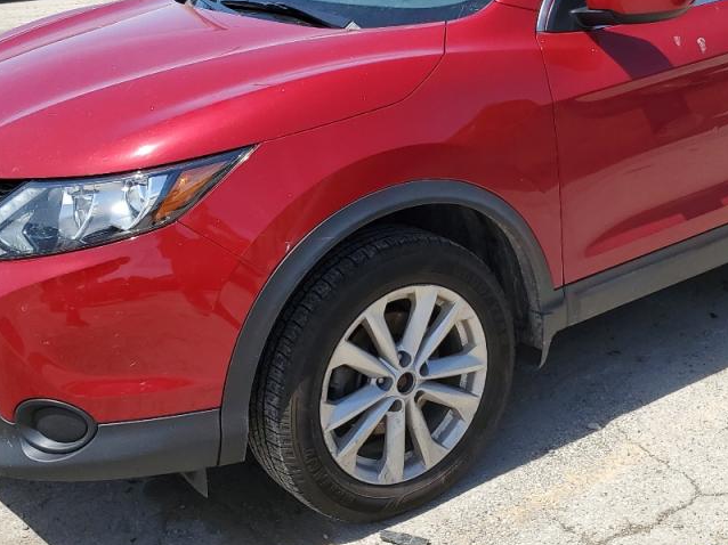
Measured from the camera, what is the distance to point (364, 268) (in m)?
2.75

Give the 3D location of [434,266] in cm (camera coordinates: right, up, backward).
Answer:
(18, 2, -287)

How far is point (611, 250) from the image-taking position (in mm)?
3283

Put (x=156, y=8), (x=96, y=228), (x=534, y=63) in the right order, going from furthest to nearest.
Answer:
(x=156, y=8)
(x=534, y=63)
(x=96, y=228)

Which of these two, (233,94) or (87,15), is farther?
(87,15)

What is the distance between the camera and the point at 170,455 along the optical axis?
2.67 m

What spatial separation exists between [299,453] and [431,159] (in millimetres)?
809

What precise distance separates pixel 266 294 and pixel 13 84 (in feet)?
3.27

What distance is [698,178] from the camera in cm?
342

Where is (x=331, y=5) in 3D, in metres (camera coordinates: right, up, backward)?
(-0.10, 0.81, -3.32)

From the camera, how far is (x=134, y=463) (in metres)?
2.66

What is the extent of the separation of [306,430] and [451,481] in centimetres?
56

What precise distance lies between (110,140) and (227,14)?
3.36 ft

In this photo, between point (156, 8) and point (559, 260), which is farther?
point (156, 8)

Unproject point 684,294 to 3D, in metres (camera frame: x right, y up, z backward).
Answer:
(1.29, -0.09, -4.39)

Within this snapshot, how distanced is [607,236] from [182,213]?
4.45ft

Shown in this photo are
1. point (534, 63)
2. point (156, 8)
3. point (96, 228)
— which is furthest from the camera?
point (156, 8)

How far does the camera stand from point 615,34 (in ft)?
10.4

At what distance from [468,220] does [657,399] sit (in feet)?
3.31

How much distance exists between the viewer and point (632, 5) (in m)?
2.94

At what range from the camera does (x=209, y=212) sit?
2533 mm

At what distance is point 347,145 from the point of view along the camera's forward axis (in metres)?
2.69
